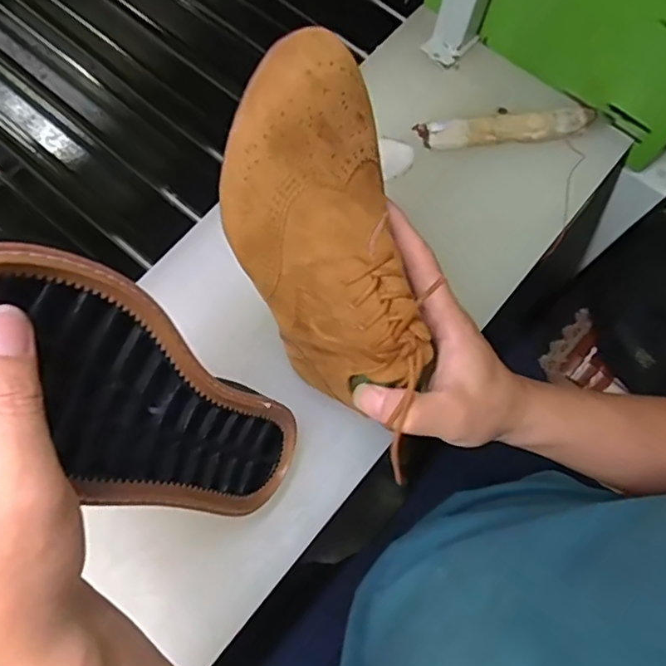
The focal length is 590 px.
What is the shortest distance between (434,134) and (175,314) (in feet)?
0.92

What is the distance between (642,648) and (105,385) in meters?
0.27

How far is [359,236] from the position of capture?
0.32 m

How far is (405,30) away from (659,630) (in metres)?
0.52

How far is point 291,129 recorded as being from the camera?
0.887 ft

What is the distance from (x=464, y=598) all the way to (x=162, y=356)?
243mm

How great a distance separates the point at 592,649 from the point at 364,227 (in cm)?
23.0

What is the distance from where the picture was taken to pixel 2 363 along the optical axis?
0.21 meters

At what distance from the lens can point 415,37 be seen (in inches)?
22.39

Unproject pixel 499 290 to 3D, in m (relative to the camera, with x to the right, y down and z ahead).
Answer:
(0.147, -0.038, 0.537)

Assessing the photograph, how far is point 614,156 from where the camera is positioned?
55.5 centimetres

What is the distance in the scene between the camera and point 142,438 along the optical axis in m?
0.31

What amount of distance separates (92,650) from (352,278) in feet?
0.68

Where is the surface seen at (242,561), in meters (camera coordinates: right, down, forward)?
(-0.066, 0.165, 0.422)

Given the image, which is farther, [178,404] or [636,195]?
[636,195]

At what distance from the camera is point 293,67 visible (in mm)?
255

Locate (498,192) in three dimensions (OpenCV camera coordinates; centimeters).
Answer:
(14.2, -12.2, 52.5)

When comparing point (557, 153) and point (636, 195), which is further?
point (636, 195)

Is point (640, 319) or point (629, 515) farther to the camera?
point (640, 319)

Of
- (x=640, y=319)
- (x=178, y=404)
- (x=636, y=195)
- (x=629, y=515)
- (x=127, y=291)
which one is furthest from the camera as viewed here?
(x=640, y=319)

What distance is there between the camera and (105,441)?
285 millimetres

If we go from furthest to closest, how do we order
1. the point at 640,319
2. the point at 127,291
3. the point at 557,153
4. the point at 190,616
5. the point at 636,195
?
the point at 640,319 → the point at 636,195 → the point at 557,153 → the point at 190,616 → the point at 127,291

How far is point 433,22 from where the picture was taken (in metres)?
0.57
